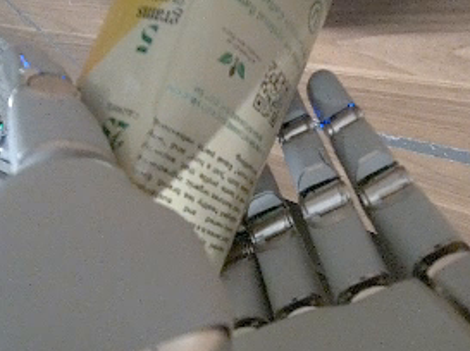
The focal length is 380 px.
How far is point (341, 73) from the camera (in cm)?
26.5
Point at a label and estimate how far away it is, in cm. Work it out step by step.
Pixel: (217, 11)
Edge pixels: (104, 24), (288, 100)
Apparent span = √((288 - 104)² + (100 - 24)²) = 199 px
Actual span ≈ 5.5 cm
Distance = focal length × actual span / apparent span = 380 × 5.5 / 199 = 10.5 cm
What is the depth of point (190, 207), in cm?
10.3
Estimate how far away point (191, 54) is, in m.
0.097
